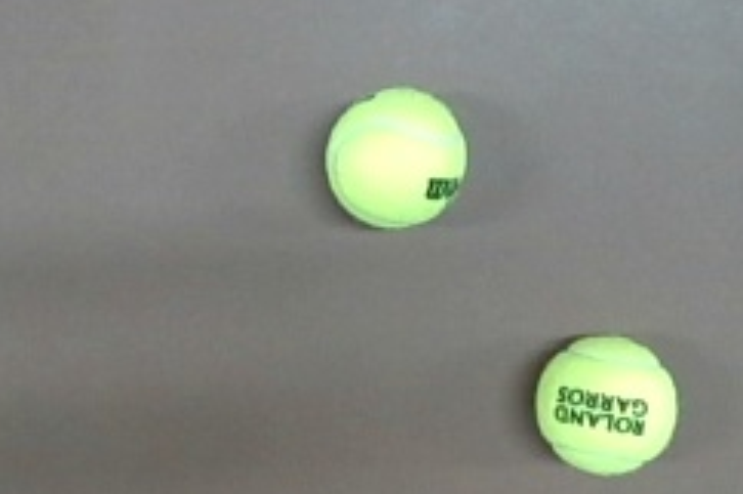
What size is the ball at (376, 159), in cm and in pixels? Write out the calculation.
Real size ≈ 6.6 cm
Edge pixels: (326, 159), (465, 159)
Size in pixels = 465 - 326 = 139 px
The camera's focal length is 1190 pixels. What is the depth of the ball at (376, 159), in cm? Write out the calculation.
Distance = focal length · real size / size in pixels = 1190 · 6.6 / 139 = 56.5 cm
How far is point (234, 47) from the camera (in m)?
0.608
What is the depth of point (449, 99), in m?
0.608
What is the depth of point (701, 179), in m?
0.607
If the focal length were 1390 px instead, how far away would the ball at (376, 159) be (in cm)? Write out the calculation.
Distance = focal length · real size / size in pixels = 1390 · 6.6 / 139 = 66.0 cm
